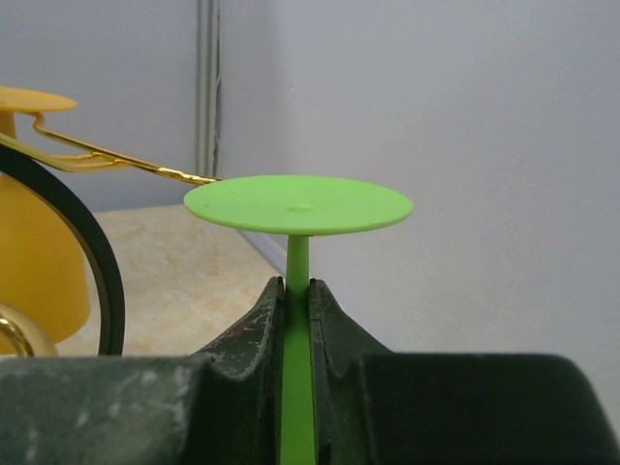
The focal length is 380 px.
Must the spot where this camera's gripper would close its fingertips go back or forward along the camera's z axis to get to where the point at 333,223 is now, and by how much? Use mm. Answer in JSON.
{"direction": "back", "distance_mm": 42}

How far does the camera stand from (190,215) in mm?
704

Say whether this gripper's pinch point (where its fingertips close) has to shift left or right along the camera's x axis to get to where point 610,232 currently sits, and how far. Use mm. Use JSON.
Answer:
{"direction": "right", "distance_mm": 205}

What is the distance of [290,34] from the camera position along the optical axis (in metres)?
0.524

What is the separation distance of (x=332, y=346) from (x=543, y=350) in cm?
28.6

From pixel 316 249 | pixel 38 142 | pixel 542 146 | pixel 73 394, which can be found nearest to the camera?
pixel 73 394

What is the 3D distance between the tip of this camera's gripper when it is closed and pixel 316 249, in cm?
39.7

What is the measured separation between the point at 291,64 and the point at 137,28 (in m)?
0.310

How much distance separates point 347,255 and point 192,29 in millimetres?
519

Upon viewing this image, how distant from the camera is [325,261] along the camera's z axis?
0.531 metres

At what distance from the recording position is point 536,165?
0.933 ft

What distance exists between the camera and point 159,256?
0.563 m

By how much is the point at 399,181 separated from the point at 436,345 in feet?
0.568

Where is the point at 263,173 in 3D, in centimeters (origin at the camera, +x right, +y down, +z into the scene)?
(-7.7, -10.4, 64.0)

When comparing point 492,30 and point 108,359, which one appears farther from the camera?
point 492,30

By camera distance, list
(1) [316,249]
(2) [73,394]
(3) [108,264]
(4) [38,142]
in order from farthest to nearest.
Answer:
(4) [38,142]
(1) [316,249]
(3) [108,264]
(2) [73,394]

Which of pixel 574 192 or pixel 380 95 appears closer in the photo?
pixel 574 192

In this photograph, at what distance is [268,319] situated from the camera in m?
0.102

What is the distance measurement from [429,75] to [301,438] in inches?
13.19

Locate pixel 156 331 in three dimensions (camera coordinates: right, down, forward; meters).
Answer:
(-0.171, 0.107, 0.420)

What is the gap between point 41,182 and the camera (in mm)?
169

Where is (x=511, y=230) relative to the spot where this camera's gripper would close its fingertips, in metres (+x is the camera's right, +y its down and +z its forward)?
(0.168, -0.025, 0.158)

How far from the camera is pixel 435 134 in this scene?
1.167ft

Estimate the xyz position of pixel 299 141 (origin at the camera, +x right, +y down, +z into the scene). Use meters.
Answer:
(-0.014, -0.134, 0.545)

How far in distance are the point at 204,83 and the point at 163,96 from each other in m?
0.081

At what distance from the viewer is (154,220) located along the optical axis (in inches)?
26.25

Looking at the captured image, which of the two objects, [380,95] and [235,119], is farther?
[235,119]
